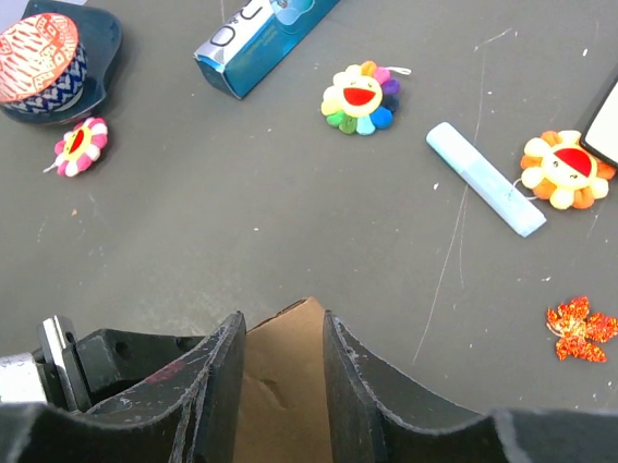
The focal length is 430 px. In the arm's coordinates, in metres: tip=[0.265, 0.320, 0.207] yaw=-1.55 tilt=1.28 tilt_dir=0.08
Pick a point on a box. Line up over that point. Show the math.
Box: pixel (267, 27)
Spot straight below the gripper: (287, 326)
Error right in the picture ≈ -0.052 m
Error up in the picture ≈ 0.339 m
Picture right, in the arm's axes = (cos(yaw), sin(yaw)) = (cos(-1.55), sin(-1.55)) = (0.021, -1.000)
Picture up, in the arm's axes = (-sin(yaw), cos(yaw)) = (1.000, 0.021)
Move = error right × picture right + error up × picture up = -0.052 × (0.021, -1.000) + 0.339 × (1.000, 0.021) = (0.338, 0.059) m
Goal = tip + move = (0.265, 0.320) + (0.338, 0.059) = (0.603, 0.379) m
Length of the move = √(0.338² + 0.059²) = 0.343 m
Lined up before moving (within 0.02 m)? 0.343 ≥ 0.02, so no
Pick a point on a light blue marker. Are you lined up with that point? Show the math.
Light blue marker: pixel (511, 206)
Spot straight below the gripper: (287, 326)
Error right in the picture ≈ 0.141 m
Error up in the picture ≈ 0.131 m
Picture right, in the arm's axes = (cos(yaw), sin(yaw)) = (cos(-1.55), sin(-1.55)) = (0.021, -1.000)
Picture up, in the arm's axes = (-sin(yaw), cos(yaw)) = (1.000, 0.021)
Move = error right × picture right + error up × picture up = 0.141 × (0.021, -1.000) + 0.131 × (1.000, 0.021) = (0.134, -0.138) m
Goal = tip + move = (0.265, 0.320) + (0.134, -0.138) = (0.399, 0.182) m
Length of the move = √(0.134² + (-0.138)²) = 0.192 m
Lined up (within 0.02 m)? 0.192 ≥ 0.02, so no
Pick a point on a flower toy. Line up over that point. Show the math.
Flower toy: pixel (562, 174)
Spot straight below the gripper: (287, 326)
Error right in the picture ≈ 0.179 m
Error up in the picture ≈ 0.149 m
Picture right, in the arm's axes = (cos(yaw), sin(yaw)) = (cos(-1.55), sin(-1.55)) = (0.021, -1.000)
Picture up, in the arm's axes = (-sin(yaw), cos(yaw)) = (1.000, 0.021)
Move = error right × picture right + error up × picture up = 0.179 × (0.021, -1.000) + 0.149 × (1.000, 0.021) = (0.153, -0.176) m
Goal = tip + move = (0.265, 0.320) + (0.153, -0.176) = (0.418, 0.144) m
Length of the move = √(0.153² + (-0.176)²) = 0.233 m
Lined up before moving (within 0.02 m)? 0.233 ≥ 0.02, so no
